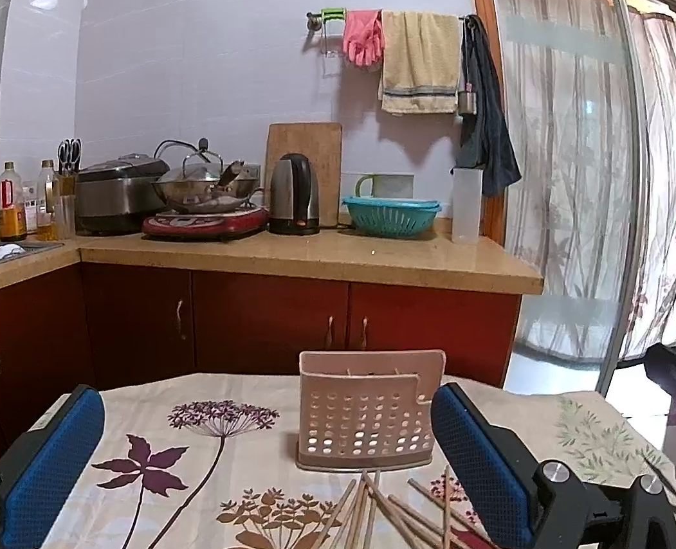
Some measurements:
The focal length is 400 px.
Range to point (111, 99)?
Somewhere near 134.0 cm.

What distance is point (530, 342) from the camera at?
Roughly 156.4 cm.

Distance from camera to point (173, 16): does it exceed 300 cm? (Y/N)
N

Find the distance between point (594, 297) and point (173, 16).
roughly 208.7 cm

